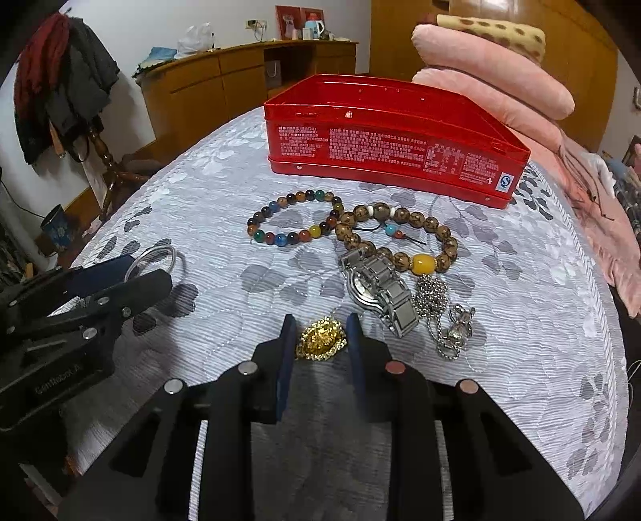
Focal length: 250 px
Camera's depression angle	51°
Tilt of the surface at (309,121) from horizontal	89°
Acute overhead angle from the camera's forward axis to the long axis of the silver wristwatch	30°
